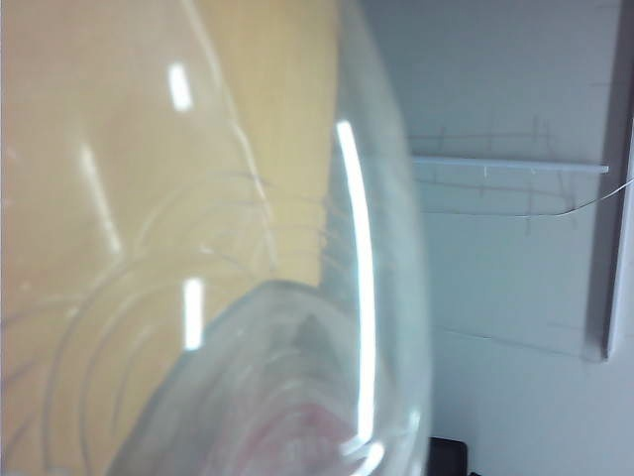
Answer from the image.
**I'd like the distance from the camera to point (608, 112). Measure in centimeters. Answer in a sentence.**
That's 145 cm.

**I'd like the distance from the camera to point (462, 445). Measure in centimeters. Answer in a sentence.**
That's 131 cm.

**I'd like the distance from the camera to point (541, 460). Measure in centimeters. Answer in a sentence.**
That's 154 cm.

